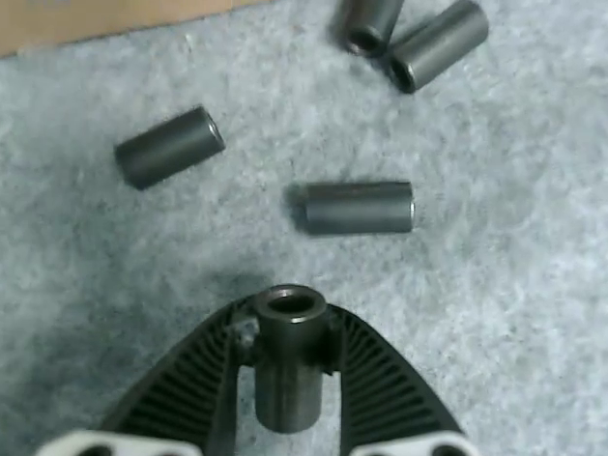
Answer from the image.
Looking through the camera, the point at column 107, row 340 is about 6.0 inches away.
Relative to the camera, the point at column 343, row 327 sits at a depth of 4.3 inches.
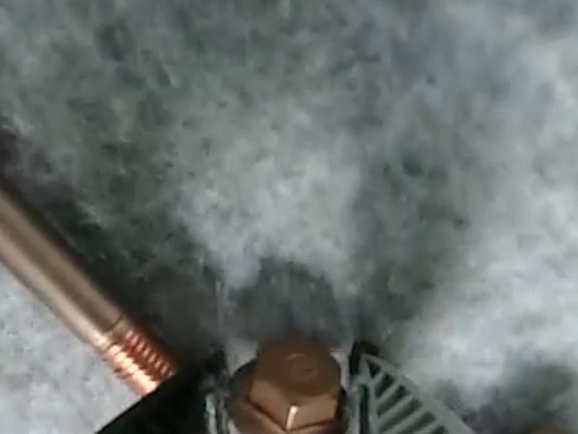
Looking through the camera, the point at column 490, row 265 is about 4.1 inches away.
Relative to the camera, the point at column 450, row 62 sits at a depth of 3.6 inches.
